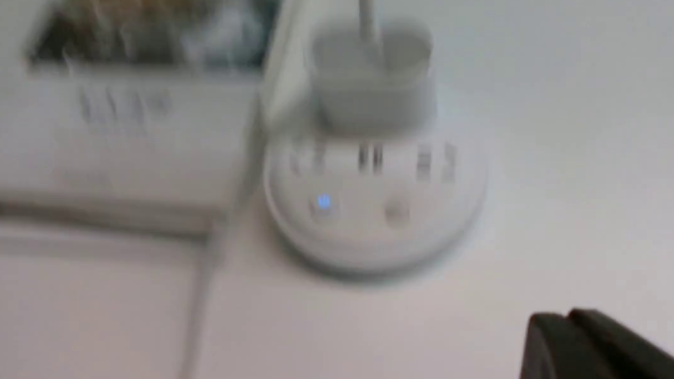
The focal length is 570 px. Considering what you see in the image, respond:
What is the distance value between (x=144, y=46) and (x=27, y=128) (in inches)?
3.94

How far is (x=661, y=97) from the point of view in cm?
36.4

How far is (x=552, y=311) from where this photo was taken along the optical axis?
1.021 feet

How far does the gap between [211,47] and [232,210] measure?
13.9 centimetres

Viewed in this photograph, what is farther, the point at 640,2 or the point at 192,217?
the point at 640,2

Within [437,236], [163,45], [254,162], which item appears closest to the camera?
[437,236]

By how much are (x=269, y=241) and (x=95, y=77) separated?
0.185 m

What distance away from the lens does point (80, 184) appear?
375 millimetres

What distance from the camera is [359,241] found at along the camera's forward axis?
321 millimetres

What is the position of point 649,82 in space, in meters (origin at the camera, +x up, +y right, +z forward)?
(0.069, 0.203, 0.371)

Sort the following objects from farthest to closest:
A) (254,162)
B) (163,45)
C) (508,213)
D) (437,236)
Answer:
1. (163,45)
2. (254,162)
3. (508,213)
4. (437,236)

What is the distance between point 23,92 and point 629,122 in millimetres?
423

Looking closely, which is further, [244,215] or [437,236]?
[244,215]

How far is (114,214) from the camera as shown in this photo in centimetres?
35.6

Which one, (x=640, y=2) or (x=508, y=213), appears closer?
(x=508, y=213)

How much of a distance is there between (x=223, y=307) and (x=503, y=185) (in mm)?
188

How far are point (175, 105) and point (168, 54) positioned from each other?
0.053 metres

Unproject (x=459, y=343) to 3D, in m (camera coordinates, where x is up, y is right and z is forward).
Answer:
(-0.084, 0.067, 0.312)

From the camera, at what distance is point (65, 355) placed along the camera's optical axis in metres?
0.357

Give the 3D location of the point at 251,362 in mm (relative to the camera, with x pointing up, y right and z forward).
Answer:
(-100, -49, 331)

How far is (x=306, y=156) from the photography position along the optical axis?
35.8 centimetres

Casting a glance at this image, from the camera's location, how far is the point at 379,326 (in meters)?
0.326

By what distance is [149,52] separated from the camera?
43.2 centimetres
